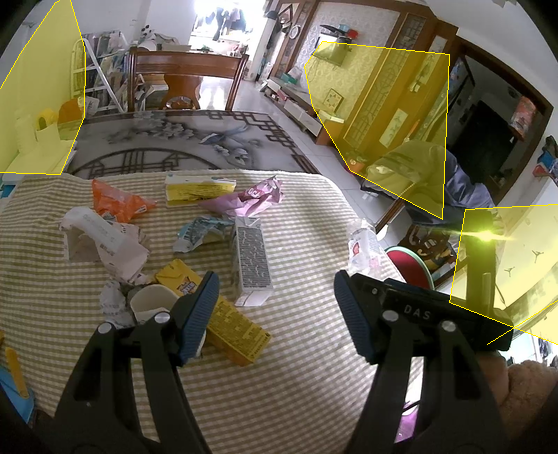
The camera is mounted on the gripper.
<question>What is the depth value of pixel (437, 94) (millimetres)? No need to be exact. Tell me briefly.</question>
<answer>1547 mm, roughly.</answer>
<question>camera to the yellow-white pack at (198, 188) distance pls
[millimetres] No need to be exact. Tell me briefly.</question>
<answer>322 mm or so.</answer>
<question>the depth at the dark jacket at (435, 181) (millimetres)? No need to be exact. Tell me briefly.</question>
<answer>Estimated at 590 mm.</answer>
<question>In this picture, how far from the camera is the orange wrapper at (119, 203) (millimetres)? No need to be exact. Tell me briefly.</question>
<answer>The depth is 248 mm.</answer>
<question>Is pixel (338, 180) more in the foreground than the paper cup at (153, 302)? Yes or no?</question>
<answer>No</answer>
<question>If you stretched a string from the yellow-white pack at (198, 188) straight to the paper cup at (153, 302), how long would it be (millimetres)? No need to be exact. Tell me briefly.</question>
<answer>roughly 206 mm</answer>
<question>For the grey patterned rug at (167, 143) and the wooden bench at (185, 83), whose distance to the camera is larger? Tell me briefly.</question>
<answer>Farther: the wooden bench</answer>
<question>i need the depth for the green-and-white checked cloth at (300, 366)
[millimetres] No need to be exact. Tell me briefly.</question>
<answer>Approximately 224 mm.</answer>
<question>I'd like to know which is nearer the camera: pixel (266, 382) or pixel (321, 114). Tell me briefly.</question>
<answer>That's pixel (266, 382).</answer>
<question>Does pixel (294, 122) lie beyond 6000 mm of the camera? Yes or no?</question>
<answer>No</answer>
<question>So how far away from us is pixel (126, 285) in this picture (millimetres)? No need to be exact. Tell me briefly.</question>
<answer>Close to 166 mm.</answer>
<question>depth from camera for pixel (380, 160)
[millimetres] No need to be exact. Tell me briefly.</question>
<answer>The camera is 754 mm from pixel (380, 160).</answer>
